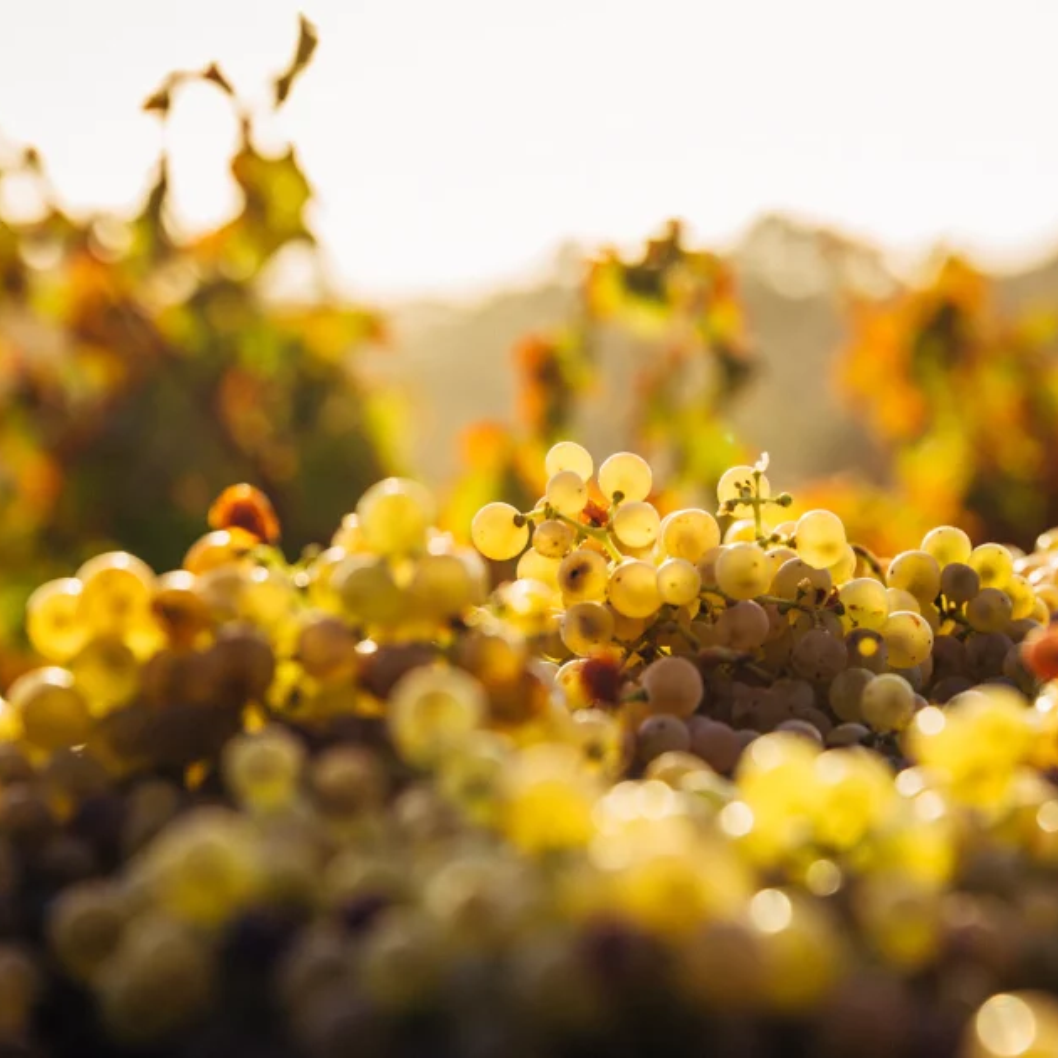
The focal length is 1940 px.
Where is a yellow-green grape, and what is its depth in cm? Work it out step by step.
Pixel: (204, 867)
Edge pixels: (148, 884), (261, 847)
Size in pixels = √((261 - 148)² + (884 - 847)²) = 119 px
Actual size ≈ 1.6 cm
Depth = focal length × actual size / size in pixels = 1940 × 1.6 / 119 = 26.1 cm
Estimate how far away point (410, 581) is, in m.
0.324
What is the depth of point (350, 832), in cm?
28.0
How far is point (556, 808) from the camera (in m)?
0.266
